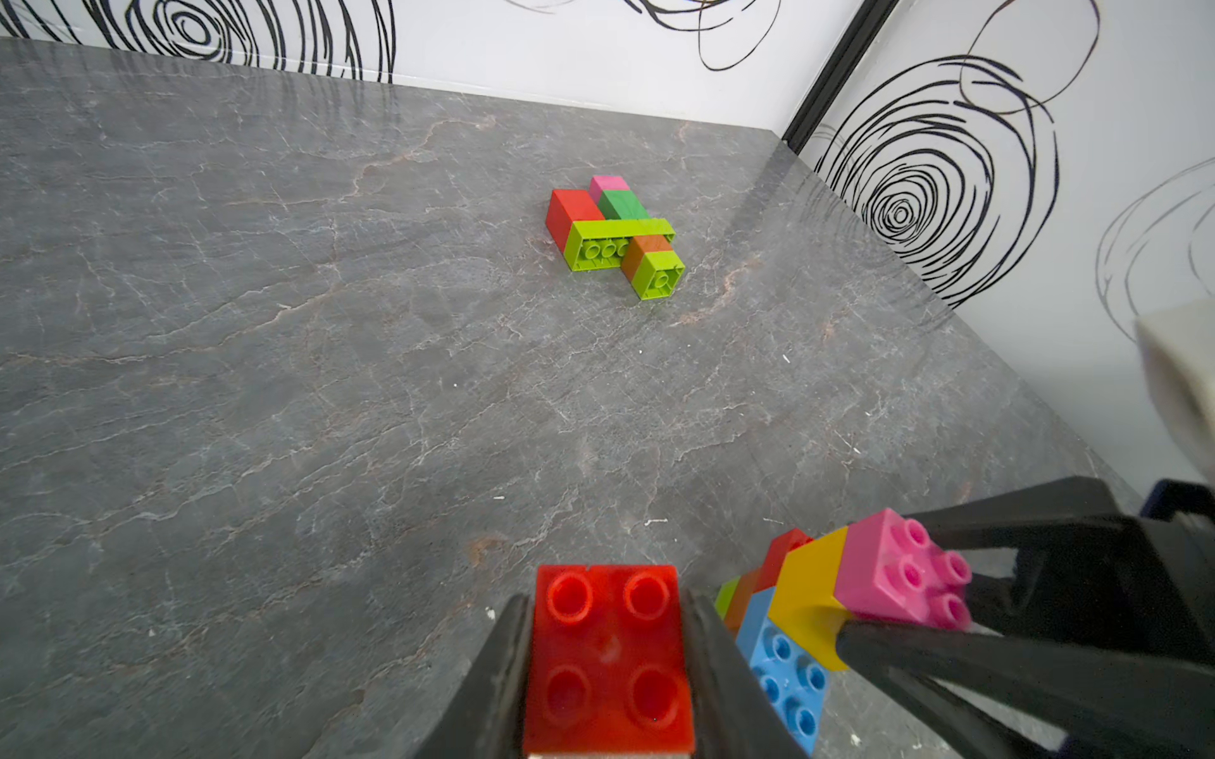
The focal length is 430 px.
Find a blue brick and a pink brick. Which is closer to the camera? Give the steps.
Blue brick: at (791, 675), depth ~ 16.7 cm
Pink brick: at (900, 580), depth ~ 13.4 cm
Depths: 13.4 < 16.7
Closer to the camera: pink brick
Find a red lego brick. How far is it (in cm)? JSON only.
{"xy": [609, 694], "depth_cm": 8.1}
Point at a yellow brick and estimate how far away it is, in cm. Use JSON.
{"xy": [807, 612], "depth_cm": 15.9}
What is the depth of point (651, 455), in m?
0.276
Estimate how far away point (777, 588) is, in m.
0.185
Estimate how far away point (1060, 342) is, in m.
0.511
